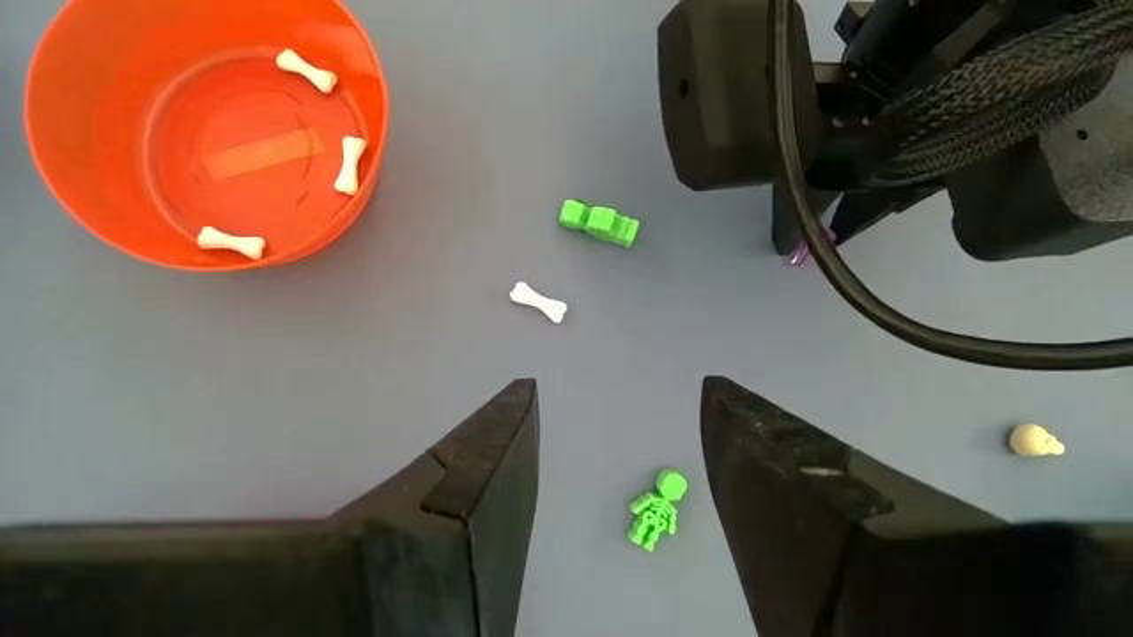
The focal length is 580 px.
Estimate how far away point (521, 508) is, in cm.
8.7
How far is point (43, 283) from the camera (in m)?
0.228
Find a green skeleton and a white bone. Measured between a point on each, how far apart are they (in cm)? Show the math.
Green skeleton: pixel (655, 510), depth ~ 24.5 cm
White bone: pixel (537, 303), depth ~ 25.4 cm
Difference across the image ~ 10.2 cm
Depth difference = 25.4 - 24.5 = 0.9 cm
Distance = sqrt(difference across the image**2 + depth difference**2) = sqrt(10.2**2 + 0.9**2) = 10.2 cm
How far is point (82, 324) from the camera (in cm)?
22.9
